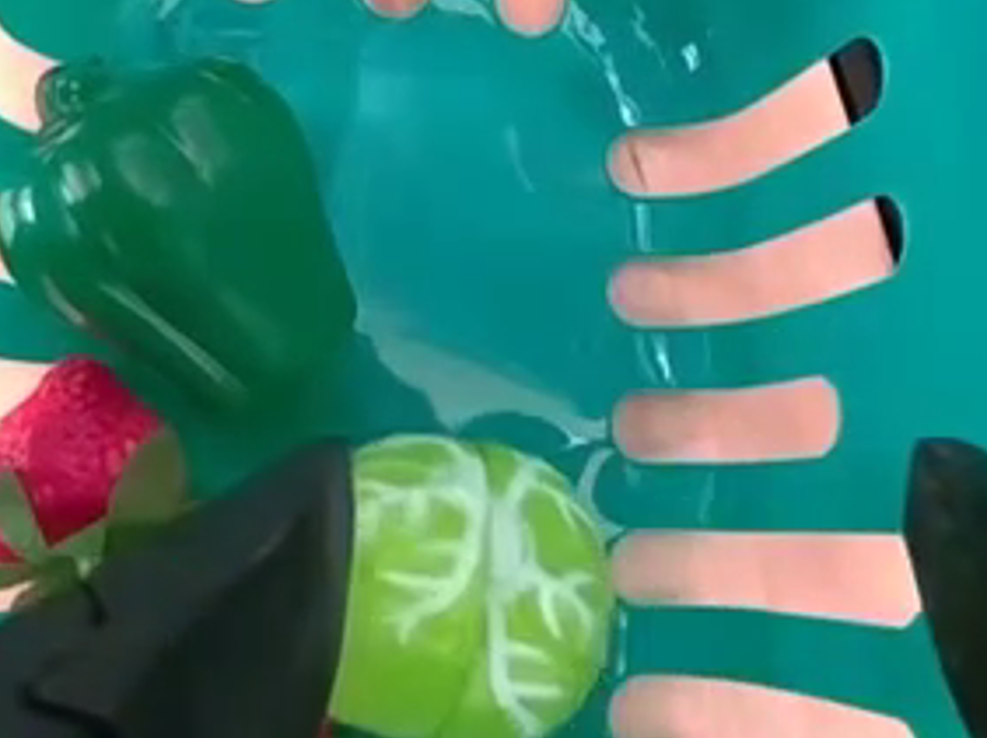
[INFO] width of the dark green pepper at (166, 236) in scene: 0.05 m
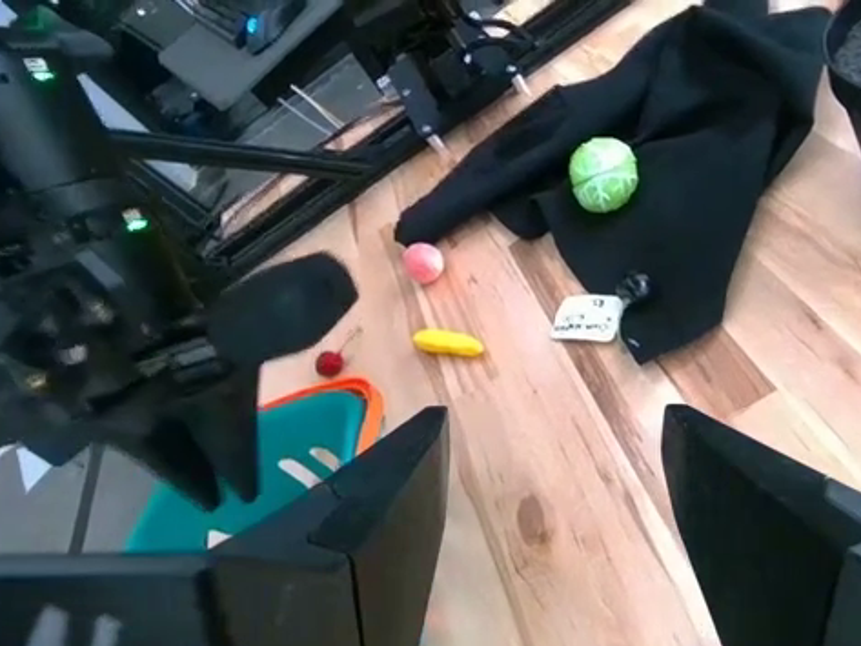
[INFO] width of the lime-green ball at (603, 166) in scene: 0.05 m
